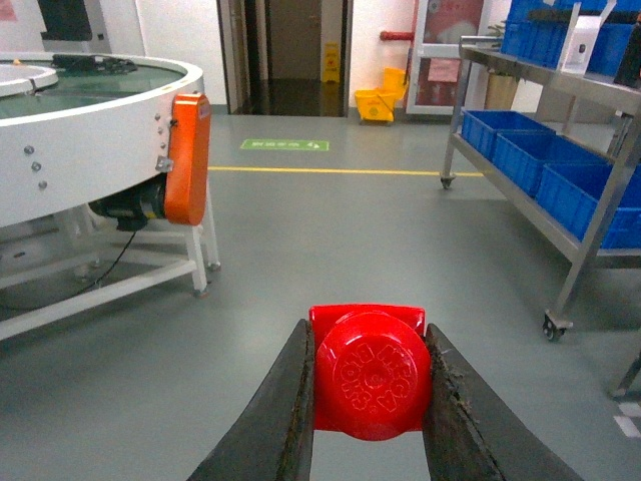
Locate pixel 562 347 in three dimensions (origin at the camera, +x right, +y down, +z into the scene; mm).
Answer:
(908, 370, 1539)

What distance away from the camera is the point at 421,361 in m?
0.107

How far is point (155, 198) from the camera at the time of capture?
53.58 inches

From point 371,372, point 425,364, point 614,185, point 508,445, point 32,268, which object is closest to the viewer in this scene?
point 508,445

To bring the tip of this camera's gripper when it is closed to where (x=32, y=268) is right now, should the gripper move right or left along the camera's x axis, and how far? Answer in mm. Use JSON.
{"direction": "left", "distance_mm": 1204}

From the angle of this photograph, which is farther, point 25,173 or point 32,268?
point 32,268

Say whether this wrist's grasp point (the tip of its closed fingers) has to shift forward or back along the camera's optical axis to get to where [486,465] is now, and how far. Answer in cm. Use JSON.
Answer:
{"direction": "back", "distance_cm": 3.6}

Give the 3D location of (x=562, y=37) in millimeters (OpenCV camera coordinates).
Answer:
(1006, -909, 1701)

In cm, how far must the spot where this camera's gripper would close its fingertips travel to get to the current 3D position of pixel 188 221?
137.2

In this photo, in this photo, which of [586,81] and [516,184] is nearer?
[586,81]

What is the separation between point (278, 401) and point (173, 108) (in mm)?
1446

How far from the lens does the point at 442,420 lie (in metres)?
0.078

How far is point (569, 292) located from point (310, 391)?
163.7 centimetres

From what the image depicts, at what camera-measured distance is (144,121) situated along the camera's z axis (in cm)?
122.3

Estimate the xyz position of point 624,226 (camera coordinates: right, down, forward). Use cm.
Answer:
(101.2, -8.2, 135.7)

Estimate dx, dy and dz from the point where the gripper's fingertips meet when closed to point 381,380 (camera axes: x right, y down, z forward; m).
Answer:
(0.003, 0.004, -0.017)

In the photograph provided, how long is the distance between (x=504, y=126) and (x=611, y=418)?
1.812 metres

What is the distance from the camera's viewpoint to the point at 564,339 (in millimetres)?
1577

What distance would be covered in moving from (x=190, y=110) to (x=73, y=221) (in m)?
0.799

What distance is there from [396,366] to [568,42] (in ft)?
6.451

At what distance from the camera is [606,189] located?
4.153ft

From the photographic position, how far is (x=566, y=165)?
169.3 centimetres

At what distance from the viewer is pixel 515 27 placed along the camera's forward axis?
2136 mm

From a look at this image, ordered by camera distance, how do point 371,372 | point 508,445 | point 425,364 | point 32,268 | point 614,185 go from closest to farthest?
point 508,445, point 371,372, point 425,364, point 614,185, point 32,268

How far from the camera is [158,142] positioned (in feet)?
4.256

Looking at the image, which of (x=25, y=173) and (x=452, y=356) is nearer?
(x=452, y=356)
